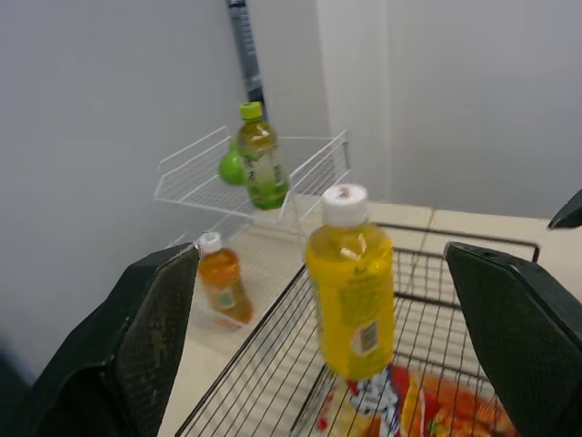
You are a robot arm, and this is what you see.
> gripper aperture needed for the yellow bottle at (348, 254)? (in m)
Approx. 0.055 m.
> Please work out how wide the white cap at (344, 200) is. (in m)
Approx. 0.029 m.
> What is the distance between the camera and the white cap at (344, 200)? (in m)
Approx. 0.230 m.
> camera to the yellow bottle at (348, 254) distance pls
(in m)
Approx. 0.236 m.
